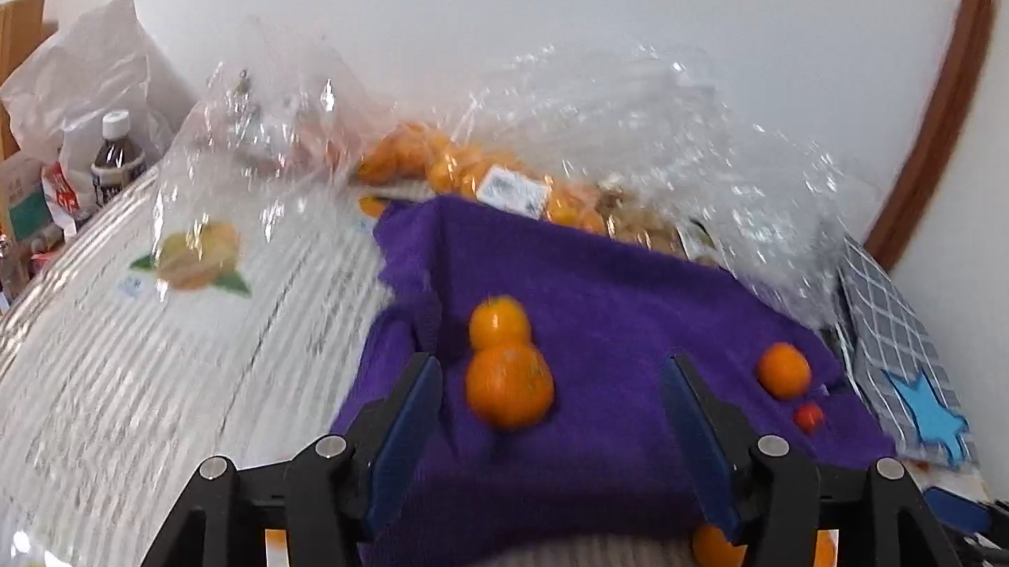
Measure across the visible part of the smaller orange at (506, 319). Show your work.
Physical span ≈ 3.1 cm
Edge pixels: (469, 327), (527, 316)
Span in the image = √((527 - 469)² + (327 - 316)²) = 59 px
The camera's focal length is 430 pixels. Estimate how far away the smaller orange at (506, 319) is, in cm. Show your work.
Distance = focal length × physical span / span in the image = 430 × 3.1 / 59 = 22.6 cm
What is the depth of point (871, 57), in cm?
46.3
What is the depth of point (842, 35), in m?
0.44
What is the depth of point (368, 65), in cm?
39.8
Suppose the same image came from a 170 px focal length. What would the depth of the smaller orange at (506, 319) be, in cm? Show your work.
Distance = focal length × physical span / span in the image = 170 × 3.1 / 59 = 8.9 cm
